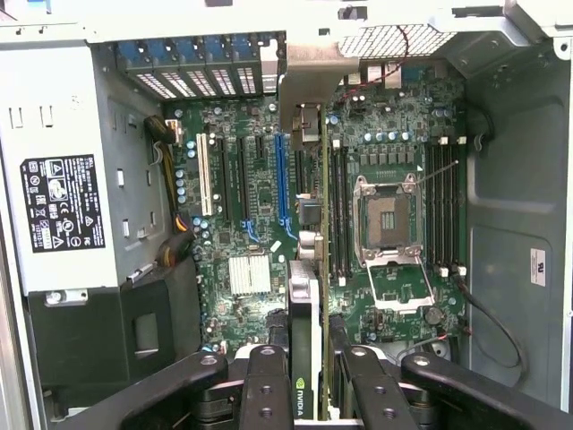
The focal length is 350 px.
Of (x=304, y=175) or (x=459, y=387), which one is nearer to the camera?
(x=459, y=387)

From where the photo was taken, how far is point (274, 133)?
380 mm

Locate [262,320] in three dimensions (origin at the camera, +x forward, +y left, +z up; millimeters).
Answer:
(401, 26, -115)

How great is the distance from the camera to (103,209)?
24.1 cm

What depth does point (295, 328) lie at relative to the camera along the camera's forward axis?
12.7 cm

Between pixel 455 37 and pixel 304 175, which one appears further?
pixel 304 175

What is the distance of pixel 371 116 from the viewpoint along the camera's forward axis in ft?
1.254

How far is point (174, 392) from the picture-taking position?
0.085m

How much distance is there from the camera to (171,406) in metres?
0.085

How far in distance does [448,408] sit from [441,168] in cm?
33.9

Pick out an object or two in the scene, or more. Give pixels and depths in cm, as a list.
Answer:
- gpu (304, 305): 12.9 cm
- pale heat sink (249, 273): 39.2 cm
- socket (387, 219): 39.3 cm

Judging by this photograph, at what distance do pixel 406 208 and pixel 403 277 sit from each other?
7.9 cm

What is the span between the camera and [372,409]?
0.246 ft

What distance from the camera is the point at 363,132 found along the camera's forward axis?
0.384 meters

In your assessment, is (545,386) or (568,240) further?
(545,386)

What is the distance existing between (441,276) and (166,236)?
299 millimetres

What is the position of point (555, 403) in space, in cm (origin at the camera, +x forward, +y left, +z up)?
(28.2, -21.8, -14.9)

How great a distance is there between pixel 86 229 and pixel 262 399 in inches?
8.38
